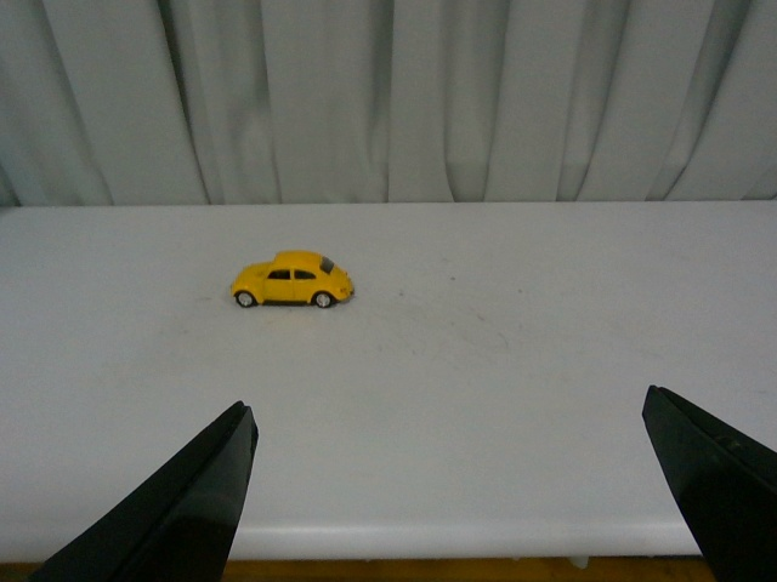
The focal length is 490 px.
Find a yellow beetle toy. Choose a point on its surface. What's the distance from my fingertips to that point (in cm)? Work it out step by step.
Where the fingertips would meet: at (426, 405), depth ≈ 10.0 cm
Yellow beetle toy: at (293, 283), depth ≈ 45.4 cm
Forward = object depth − fingertip depth = 45.4 − 10.0 = 35.4 cm
Right of the fingertips ≈ -9.8 cm
Down from the fingertips ≈ -3.5 cm
Total distance = √(forward² + right² + down²) = √(35.4² + (-9.8)² + (-3.5)²) = 36.9 cm
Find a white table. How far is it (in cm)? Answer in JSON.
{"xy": [510, 365], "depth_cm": 44.5}
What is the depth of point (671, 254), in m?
0.635
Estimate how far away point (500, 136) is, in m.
0.629
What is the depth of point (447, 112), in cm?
62.2
